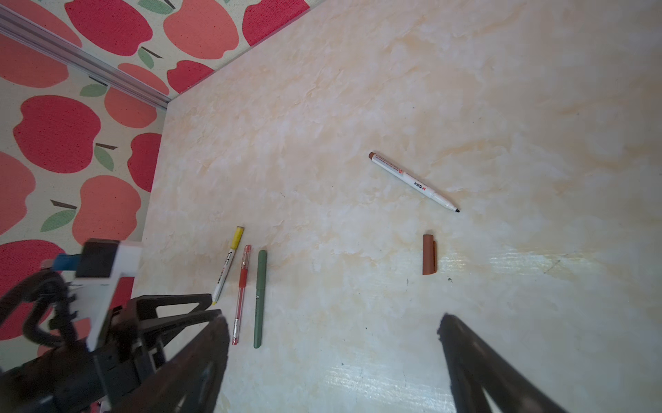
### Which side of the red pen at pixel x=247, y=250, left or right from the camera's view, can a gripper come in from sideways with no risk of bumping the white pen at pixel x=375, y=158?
left

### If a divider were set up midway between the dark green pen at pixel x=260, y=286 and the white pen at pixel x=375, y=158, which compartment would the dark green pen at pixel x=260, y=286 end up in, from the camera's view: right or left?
left

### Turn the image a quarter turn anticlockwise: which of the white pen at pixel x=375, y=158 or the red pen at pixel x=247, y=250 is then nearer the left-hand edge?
the white pen

